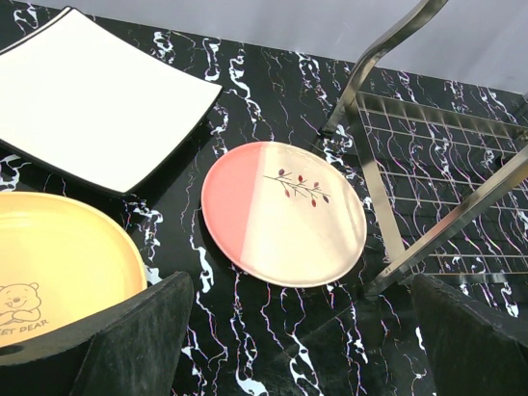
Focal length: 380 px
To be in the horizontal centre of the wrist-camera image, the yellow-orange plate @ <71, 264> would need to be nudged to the right.
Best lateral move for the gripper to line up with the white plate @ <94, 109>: left.
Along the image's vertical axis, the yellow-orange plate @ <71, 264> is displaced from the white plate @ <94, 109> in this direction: down.
